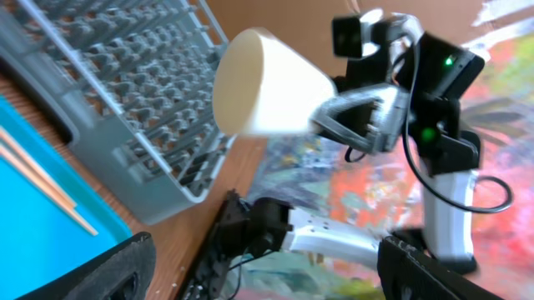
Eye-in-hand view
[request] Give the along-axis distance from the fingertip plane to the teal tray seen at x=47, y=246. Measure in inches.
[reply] Looks like 5.8in.
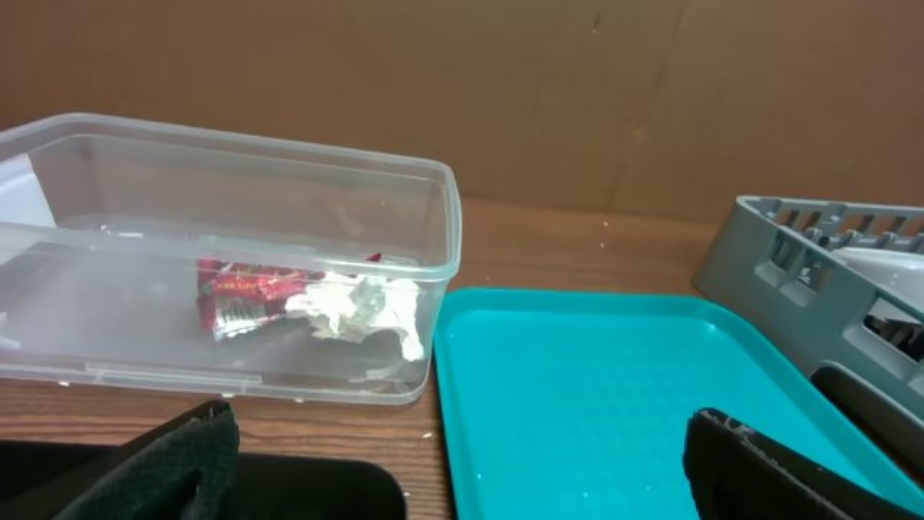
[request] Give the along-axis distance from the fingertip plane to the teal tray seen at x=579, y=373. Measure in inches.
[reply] Looks like 8.5in.
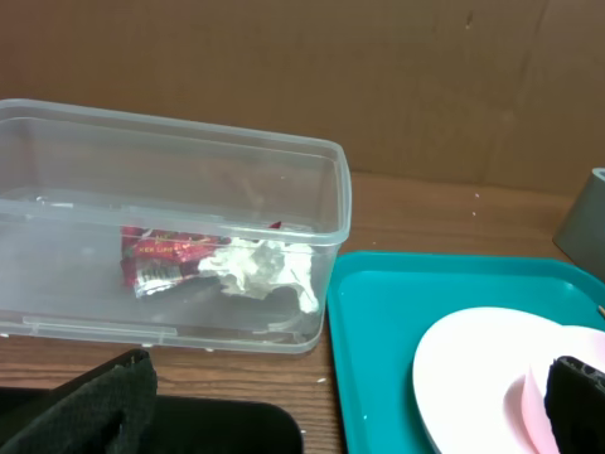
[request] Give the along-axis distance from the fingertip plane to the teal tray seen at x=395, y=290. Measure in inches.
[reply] Looks like 9.9in.
